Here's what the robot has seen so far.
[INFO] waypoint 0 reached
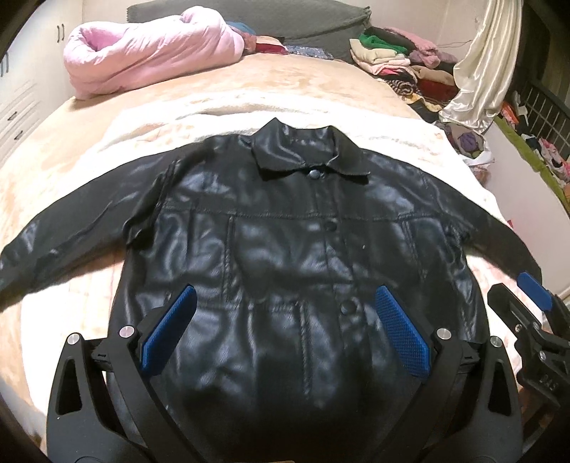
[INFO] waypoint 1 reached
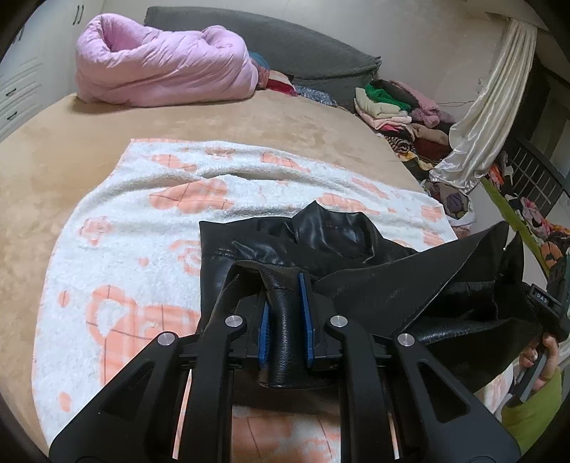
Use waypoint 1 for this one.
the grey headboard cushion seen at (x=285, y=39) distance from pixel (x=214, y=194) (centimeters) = 179.4
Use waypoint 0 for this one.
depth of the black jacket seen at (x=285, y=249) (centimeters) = 24.7
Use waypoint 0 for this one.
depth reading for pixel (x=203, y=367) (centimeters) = 14.7
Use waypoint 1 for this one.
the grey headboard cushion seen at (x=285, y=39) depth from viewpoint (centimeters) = 133.9
